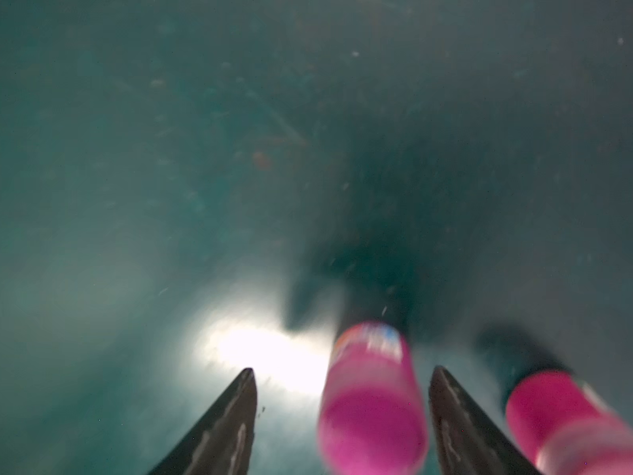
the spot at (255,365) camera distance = 121 millimetres
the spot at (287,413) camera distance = 123 millimetres
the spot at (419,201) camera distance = 96 millimetres
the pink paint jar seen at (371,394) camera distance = 76 millimetres
